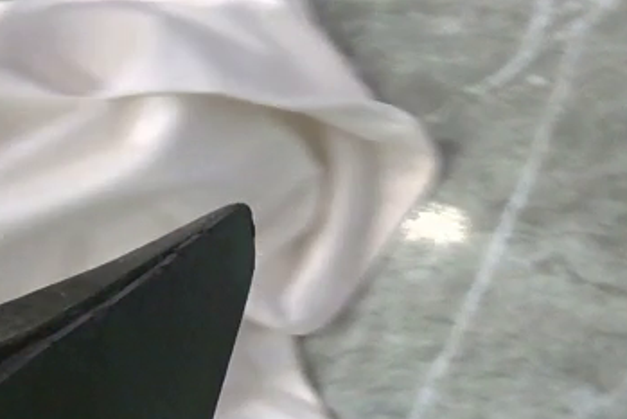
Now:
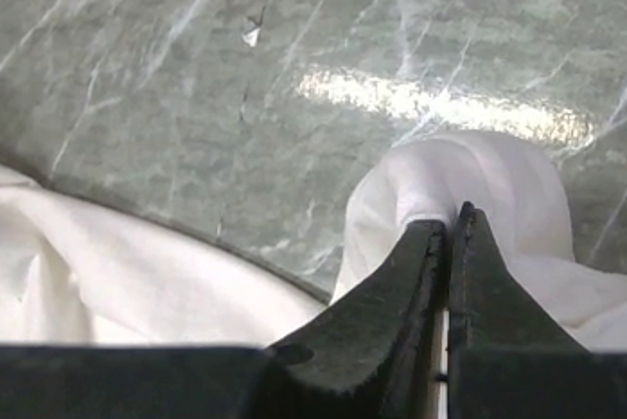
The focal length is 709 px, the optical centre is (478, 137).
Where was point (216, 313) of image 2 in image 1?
hidden
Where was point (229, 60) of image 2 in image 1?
hidden
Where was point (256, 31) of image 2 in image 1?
hidden
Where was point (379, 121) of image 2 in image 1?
hidden
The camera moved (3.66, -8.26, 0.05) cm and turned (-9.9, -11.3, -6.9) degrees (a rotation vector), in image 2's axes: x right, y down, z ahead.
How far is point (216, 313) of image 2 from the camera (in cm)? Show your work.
Match in image 1: hidden, so can't triangulate
Depth by eye ≈ 36.6 cm
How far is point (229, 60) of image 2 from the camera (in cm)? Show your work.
Match in image 1: hidden, so can't triangulate
Depth by eye ≈ 38.0 cm
